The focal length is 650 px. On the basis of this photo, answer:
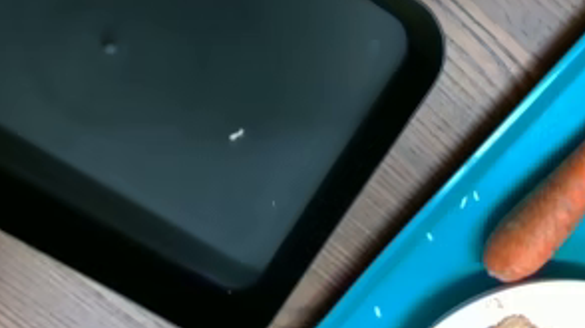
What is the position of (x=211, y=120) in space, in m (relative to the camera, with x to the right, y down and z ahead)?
(-0.040, -0.021, 0.321)

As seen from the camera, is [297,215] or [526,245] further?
[297,215]

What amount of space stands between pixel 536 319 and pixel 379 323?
8.3cm

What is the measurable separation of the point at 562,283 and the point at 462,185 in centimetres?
7.2

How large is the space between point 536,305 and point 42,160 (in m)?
0.265

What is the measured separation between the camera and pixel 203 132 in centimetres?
32.3

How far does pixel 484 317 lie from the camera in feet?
1.113

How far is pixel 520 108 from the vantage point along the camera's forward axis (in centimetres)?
30.1

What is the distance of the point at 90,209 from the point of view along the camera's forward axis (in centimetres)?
33.7

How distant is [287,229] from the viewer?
1.098ft

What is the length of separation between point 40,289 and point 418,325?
20.6cm

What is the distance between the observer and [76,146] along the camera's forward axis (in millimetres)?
328

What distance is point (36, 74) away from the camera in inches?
12.56

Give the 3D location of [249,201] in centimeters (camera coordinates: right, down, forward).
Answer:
(-2.2, 1.9, 33.2)

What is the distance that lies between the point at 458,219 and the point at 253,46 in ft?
0.444

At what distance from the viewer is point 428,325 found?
0.347 metres

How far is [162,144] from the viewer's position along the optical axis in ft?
1.067

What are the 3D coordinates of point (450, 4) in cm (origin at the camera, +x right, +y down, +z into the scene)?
(7.5, -7.5, 30.6)

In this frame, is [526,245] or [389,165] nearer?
[526,245]

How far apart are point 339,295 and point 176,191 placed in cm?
10.3
